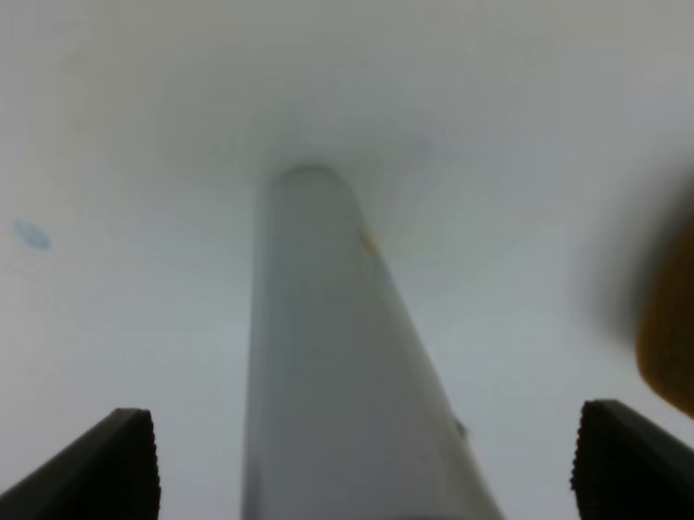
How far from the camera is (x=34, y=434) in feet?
0.750

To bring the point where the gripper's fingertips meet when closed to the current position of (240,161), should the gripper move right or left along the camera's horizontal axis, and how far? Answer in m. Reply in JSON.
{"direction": "left", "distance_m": 0.038}

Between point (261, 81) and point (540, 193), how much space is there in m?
0.096

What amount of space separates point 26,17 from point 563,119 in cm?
15.9

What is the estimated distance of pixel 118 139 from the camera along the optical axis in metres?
0.195

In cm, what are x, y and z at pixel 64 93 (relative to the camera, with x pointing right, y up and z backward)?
(-8.2, 4.9, -18.9)

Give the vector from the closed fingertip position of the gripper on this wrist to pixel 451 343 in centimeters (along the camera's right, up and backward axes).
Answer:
(3.2, 0.2, -11.0)

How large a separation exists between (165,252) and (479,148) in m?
0.105

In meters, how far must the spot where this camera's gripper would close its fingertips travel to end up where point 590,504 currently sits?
0.041

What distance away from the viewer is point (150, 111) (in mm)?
193

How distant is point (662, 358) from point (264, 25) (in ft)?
0.565

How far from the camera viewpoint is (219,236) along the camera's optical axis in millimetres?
209

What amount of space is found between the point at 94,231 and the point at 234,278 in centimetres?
4.5

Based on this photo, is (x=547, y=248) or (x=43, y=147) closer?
(x=43, y=147)

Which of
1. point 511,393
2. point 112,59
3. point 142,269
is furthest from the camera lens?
point 511,393

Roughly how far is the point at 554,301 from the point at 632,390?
0.053 m

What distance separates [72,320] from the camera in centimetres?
21.4

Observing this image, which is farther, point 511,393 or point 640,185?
point 511,393

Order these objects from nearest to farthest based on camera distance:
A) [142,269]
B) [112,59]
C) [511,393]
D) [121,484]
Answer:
[121,484] < [112,59] < [142,269] < [511,393]

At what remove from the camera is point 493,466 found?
0.257 metres

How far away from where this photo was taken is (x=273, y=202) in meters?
0.203

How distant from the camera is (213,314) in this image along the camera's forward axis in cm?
21.9

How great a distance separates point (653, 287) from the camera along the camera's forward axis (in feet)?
0.768

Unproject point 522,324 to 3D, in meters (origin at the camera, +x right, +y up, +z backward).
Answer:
(0.060, -0.021, -0.234)

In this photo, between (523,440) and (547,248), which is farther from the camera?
(523,440)

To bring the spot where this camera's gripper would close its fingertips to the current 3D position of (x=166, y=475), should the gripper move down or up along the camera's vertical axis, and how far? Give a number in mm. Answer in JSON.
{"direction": "down", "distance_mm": 47}

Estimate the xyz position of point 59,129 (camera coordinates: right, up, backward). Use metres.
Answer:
(-0.085, 0.039, -0.192)
